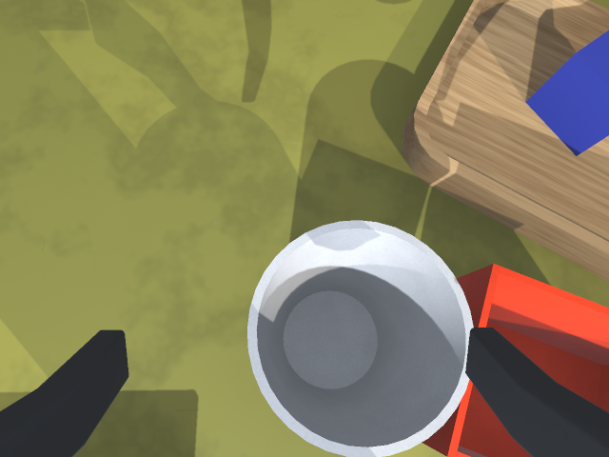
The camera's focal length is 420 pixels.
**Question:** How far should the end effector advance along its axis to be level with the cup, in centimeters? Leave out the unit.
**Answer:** 8.3

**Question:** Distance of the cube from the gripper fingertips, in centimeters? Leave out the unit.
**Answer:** 21.5

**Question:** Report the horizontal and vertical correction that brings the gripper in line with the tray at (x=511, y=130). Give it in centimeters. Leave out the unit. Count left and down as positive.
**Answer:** (-13.0, -5.8)

